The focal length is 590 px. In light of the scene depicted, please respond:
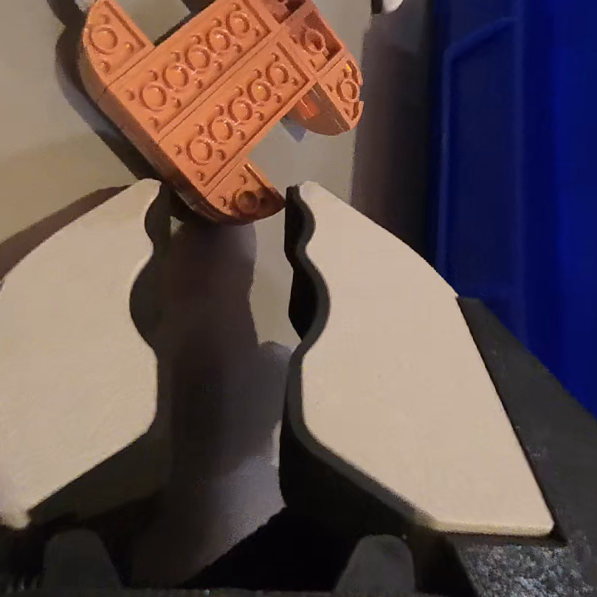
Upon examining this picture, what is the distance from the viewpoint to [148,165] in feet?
0.482

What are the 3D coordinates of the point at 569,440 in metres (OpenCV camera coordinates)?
(0.032, 0.016, 0.079)

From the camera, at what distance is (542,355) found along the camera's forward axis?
0.145 m

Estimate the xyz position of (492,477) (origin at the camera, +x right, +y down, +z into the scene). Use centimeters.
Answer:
(2.1, 1.9, 7.4)

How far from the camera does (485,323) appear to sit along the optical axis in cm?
9.5

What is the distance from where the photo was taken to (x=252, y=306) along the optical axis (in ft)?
0.533

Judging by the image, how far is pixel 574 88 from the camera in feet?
0.485

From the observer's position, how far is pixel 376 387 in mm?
83

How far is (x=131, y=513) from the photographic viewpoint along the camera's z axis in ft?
0.248

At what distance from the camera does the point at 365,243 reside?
0.109m

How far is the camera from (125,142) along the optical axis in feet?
0.472
